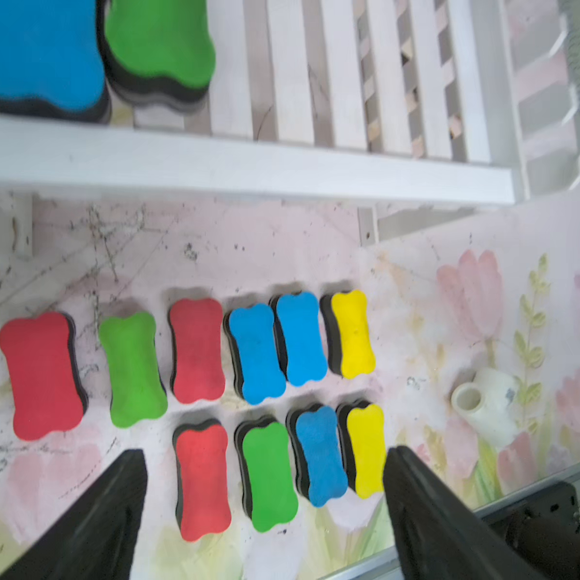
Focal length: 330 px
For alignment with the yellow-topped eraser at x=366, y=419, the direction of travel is right.
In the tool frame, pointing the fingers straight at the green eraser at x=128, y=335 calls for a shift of 9.4 centimeters left and 4.3 centimeters down.
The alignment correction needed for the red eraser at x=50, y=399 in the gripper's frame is 13.5 centimeters left and 6.6 centimeters down.
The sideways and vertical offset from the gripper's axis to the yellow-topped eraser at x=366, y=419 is 8.9 centimeters right and 14.3 centimeters down.
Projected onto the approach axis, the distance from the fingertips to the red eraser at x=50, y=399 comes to 8.9 centimeters.
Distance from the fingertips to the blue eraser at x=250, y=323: 16.4 centimeters.
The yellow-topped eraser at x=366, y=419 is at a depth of 28.7 centimeters.
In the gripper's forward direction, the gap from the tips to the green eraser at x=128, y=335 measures 12.2 centimeters.
